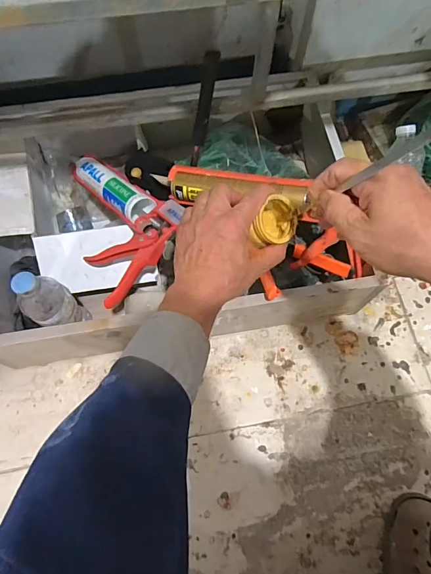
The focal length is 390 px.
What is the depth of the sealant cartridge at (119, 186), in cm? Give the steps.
Opposite edges: (75, 162), (147, 214)
Actual size ≈ 15.3 cm
Size in pixels = √((147 - 75)² + (214 - 162)²) = 89 px
Depth = focal length · actual size / size in pixels = 390 · 15.3 / 89 = 67.0 cm
